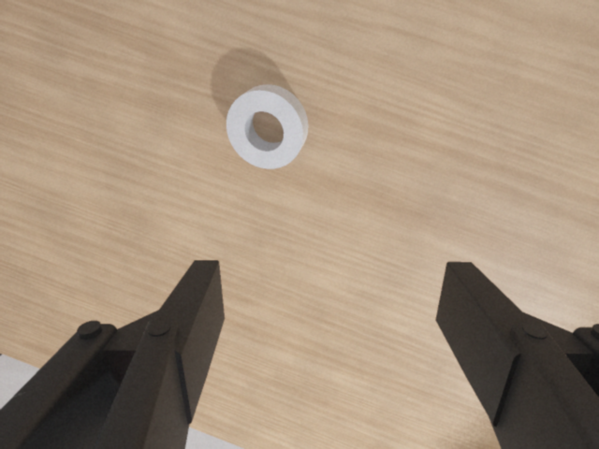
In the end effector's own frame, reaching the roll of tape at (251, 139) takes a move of two inches to the left, zero inches up and eight inches forward.
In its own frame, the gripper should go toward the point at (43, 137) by eleven inches to the left and zero inches up.
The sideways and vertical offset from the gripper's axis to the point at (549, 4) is five inches to the right and four inches up.
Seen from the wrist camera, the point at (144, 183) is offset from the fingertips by seven inches to the left.
